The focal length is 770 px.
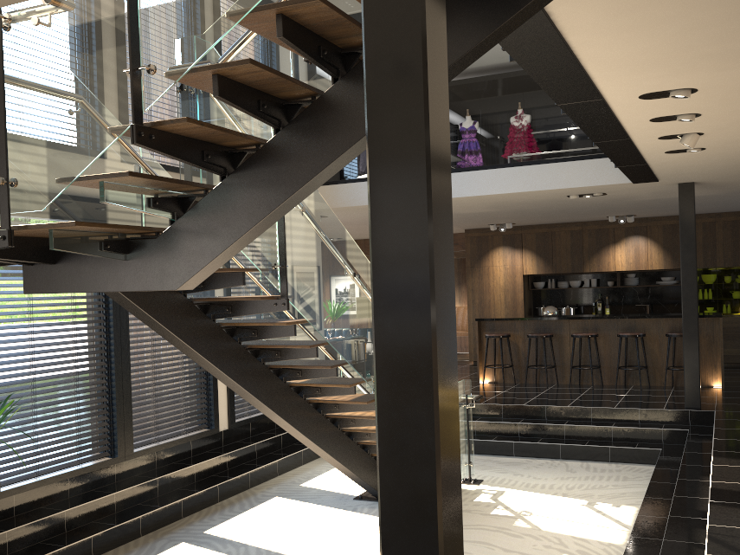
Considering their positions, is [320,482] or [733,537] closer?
[733,537]

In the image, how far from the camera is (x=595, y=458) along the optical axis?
8.87 meters

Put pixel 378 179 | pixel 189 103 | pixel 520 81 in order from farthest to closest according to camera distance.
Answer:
pixel 520 81 → pixel 189 103 → pixel 378 179

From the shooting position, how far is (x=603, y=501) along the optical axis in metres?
7.23

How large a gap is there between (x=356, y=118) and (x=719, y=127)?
393 cm

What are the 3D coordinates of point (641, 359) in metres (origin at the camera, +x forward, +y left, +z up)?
(11.22, -4.00, -1.21)

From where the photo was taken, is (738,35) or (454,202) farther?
(454,202)

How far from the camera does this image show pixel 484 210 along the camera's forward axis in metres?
11.7

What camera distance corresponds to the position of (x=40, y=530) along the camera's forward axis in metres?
6.05

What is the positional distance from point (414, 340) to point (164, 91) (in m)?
1.53

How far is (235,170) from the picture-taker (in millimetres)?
3344

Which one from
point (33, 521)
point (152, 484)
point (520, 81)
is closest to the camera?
point (33, 521)

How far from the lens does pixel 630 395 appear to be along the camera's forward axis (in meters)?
10.3

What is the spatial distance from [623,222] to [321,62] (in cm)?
1156

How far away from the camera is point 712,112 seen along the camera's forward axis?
5354mm

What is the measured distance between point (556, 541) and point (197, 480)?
12.1 ft

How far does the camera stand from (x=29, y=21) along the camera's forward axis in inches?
125

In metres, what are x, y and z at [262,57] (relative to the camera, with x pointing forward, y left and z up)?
(4.04, 0.56, 1.14)

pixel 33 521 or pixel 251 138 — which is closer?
pixel 251 138

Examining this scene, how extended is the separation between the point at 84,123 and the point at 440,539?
2.13 metres

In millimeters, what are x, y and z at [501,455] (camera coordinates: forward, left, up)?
(9347, -1614, -2188)

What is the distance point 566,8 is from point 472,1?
1.85ft

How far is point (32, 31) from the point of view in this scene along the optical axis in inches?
125
